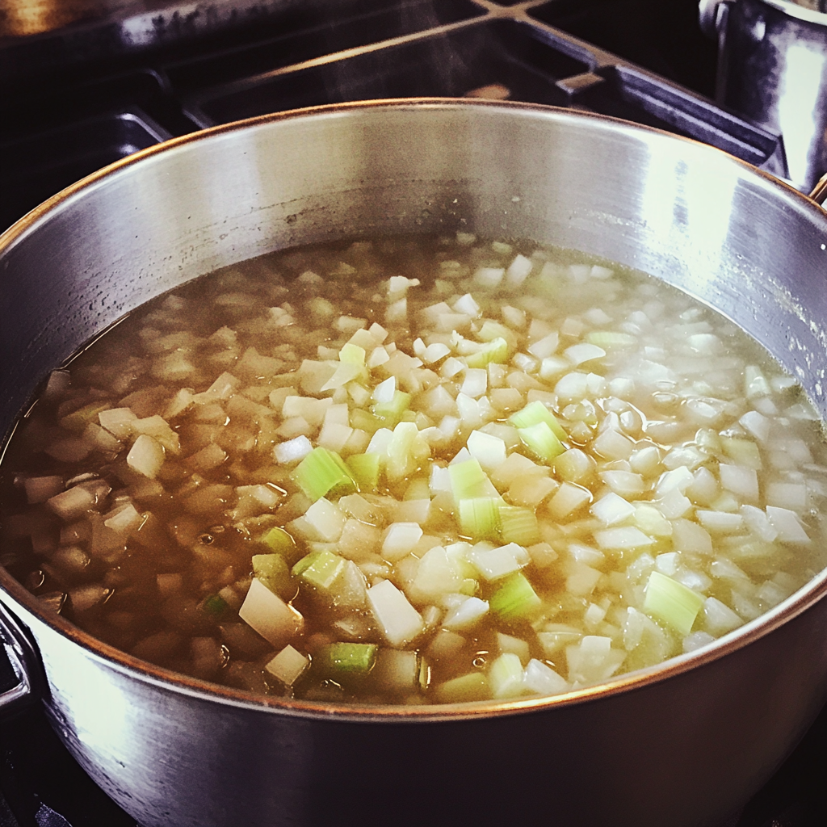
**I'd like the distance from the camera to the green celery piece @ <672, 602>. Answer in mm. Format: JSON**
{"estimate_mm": 374}

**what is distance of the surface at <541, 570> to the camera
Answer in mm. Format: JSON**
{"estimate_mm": 393}

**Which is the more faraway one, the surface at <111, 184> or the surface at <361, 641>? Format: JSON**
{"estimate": "surface at <111, 184>"}

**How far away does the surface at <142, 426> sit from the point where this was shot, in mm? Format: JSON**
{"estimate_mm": 446}

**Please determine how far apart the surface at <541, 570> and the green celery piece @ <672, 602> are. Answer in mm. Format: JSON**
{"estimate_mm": 40}

